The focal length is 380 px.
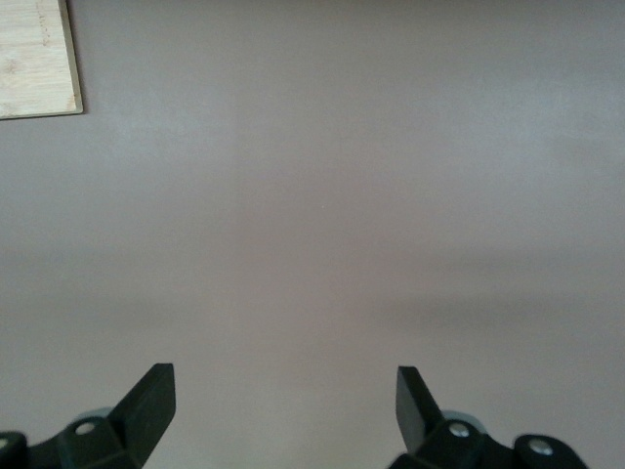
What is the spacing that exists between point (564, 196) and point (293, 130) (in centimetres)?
41.3

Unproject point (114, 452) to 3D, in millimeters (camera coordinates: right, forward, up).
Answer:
(-48, 89, -52)

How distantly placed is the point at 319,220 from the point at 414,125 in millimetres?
194

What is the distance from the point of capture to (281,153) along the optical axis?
55.2cm

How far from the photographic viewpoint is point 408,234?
22.43 inches

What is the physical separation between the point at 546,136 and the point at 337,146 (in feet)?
0.993

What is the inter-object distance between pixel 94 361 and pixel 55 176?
0.300 meters

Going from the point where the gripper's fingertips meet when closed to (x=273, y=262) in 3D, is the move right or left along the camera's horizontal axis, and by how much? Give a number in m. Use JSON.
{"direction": "left", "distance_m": 0.052}

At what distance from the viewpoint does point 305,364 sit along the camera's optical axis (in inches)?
23.93

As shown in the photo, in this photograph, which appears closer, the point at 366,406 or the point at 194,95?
the point at 194,95

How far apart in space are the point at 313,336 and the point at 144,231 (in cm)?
30.9

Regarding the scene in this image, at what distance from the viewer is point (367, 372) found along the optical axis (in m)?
0.608

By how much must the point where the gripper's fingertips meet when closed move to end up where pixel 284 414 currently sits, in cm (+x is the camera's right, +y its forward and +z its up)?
(-3.9, 46.0, -23.7)

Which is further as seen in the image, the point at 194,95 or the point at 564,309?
the point at 564,309

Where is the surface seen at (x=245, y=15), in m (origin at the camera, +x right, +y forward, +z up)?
(-0.096, 0.520, 0.306)

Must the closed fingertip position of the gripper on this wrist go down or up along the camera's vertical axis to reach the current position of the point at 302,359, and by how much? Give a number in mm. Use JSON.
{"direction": "down", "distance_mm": 138}

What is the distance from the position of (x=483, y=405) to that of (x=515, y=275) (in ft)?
0.737

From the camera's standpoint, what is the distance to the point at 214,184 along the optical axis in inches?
22.08

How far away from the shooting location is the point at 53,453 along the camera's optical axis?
102 mm

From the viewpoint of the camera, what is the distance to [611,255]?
1.871 feet

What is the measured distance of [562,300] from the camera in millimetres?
583

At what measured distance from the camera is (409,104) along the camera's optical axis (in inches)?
21.16

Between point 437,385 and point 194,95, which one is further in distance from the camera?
point 437,385

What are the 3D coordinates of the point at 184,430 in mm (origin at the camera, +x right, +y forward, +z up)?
(-220, 631, -327)

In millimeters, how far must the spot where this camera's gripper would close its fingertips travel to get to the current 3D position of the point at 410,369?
54
